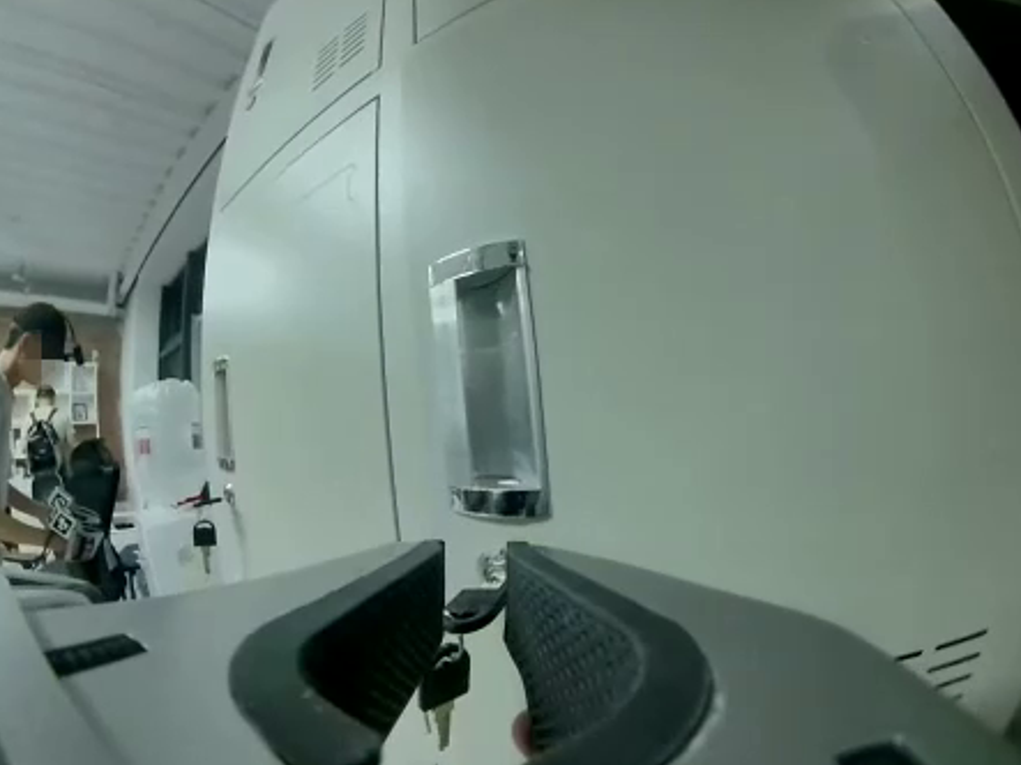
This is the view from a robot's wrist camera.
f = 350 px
length estimate for the recessed metal handle near column 492, row 383 (centimetres) ... 12
depth reading for the white locker door near column 724, row 296 (centimetres) ... 10
range to the recessed metal handle near column 492, row 383 (centimetres) ... 14
